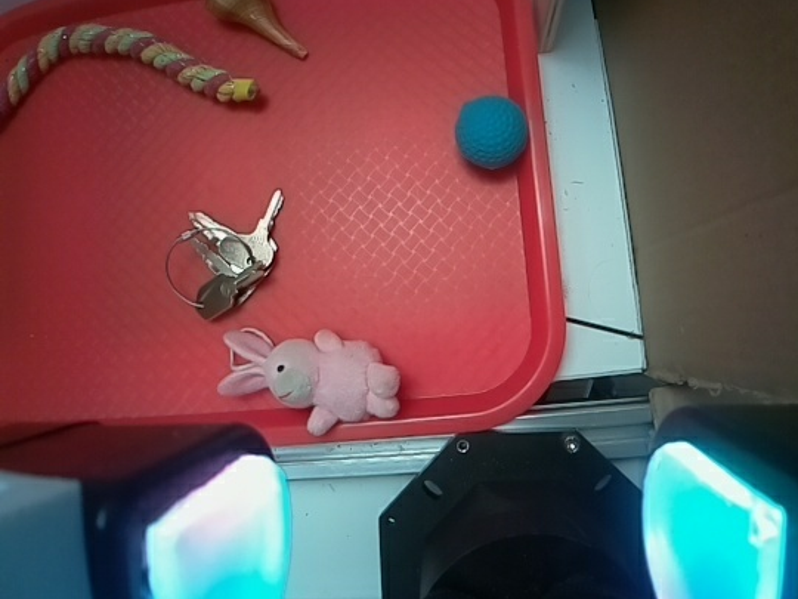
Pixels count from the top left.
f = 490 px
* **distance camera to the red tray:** 279 mm
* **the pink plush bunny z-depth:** 263 mm
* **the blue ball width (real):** 41 mm
